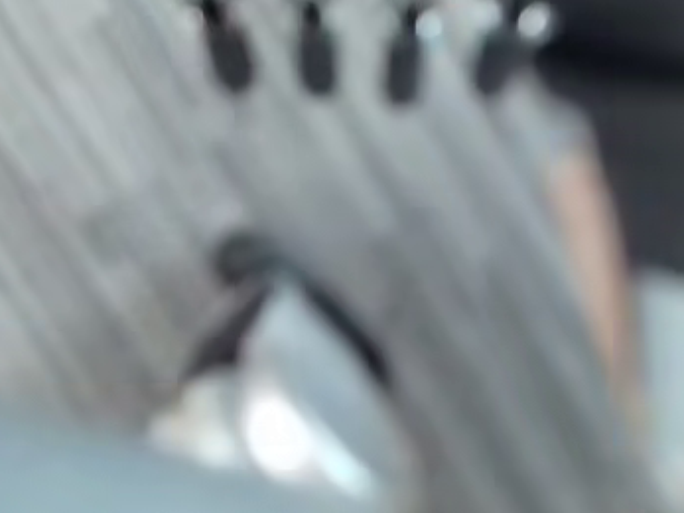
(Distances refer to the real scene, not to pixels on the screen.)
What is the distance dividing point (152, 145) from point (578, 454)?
0.579 m

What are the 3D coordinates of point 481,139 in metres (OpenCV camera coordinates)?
(0.158, -0.130, 0.701)

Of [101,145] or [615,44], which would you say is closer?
[615,44]

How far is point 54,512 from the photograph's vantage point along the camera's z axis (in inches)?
6.17

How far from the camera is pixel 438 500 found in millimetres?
660

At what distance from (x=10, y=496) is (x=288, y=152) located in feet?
1.762

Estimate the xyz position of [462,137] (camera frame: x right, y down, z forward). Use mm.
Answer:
(134, -131, 697)

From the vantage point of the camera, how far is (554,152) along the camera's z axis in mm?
717

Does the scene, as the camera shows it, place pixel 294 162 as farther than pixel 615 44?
Yes

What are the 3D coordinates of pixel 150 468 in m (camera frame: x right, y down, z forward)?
(-0.058, 0.064, 0.185)

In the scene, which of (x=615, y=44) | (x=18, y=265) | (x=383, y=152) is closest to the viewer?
(x=615, y=44)

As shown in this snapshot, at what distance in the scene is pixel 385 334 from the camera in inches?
26.24

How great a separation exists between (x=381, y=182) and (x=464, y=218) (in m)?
0.101

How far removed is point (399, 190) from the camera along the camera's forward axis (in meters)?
0.681

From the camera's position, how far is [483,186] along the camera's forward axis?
0.698 m

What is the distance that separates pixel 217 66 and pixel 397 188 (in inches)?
21.13

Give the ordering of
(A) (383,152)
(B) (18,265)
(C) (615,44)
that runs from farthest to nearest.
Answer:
(A) (383,152) > (B) (18,265) > (C) (615,44)

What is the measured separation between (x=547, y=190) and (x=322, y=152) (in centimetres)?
26.2

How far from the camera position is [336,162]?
26.42 inches

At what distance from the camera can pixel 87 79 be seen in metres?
0.635

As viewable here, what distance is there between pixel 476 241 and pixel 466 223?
0.023m

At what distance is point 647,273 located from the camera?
14.5 cm
